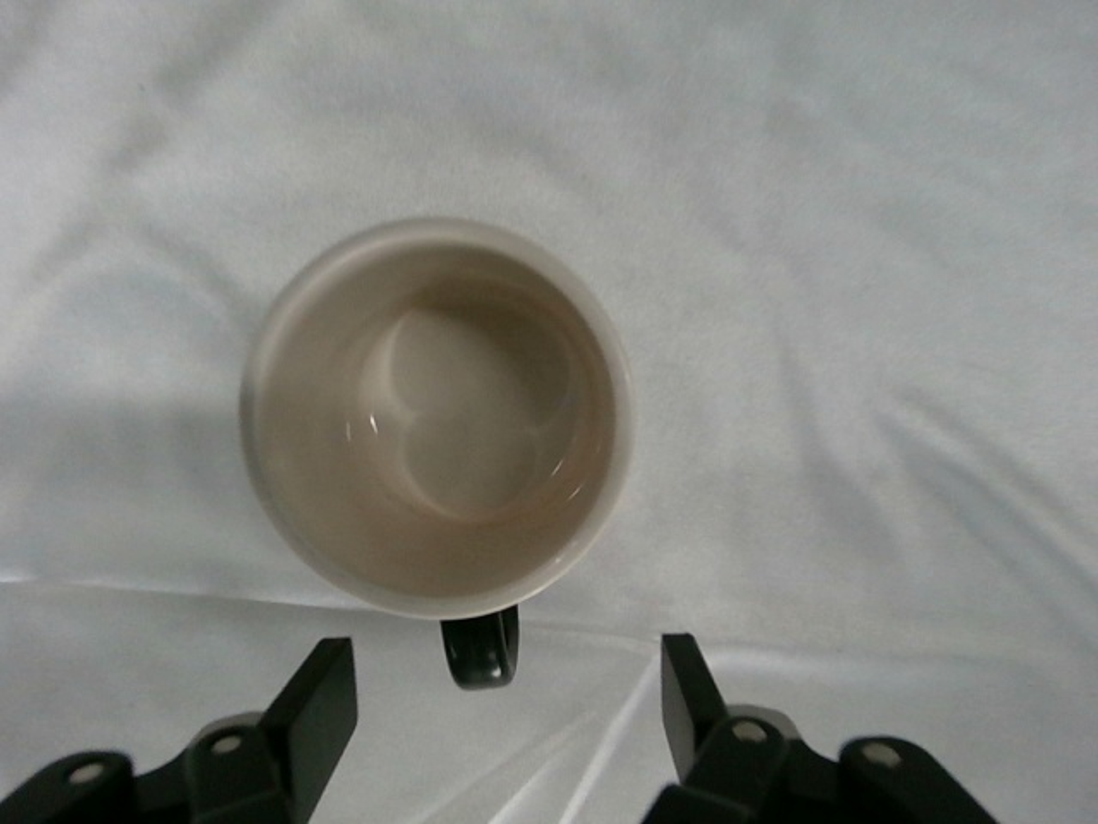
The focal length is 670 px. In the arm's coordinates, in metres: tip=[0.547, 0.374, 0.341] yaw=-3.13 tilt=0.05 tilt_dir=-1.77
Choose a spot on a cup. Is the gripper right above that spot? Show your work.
Cup: at (436, 407)
Spot straight below the gripper: (515, 601)
Offset right in the image: about -0.030 m
Offset up in the image: about 0.057 m
Image right, in the arm's axes = (cos(yaw), sin(yaw)) = (cos(-3.13), sin(-3.13)) = (-1.000, -0.012)
Image up, in the arm's axes = (-sin(yaw), cos(yaw)) = (0.012, -1.000)
Move = offset right * image right + offset up * image up = -0.030 * (-1.000, -0.012) + 0.057 * (0.012, -1.000) = (0.031, -0.057) m
Goal = tip + move = (0.547, 0.374) + (0.031, -0.057) = (0.578, 0.317) m
Distance to move = sqrt(0.031^2 + (-0.057)^2) = 0.065 m
Lined up (within 0.02 m)? 0.065 >= 0.02, so no
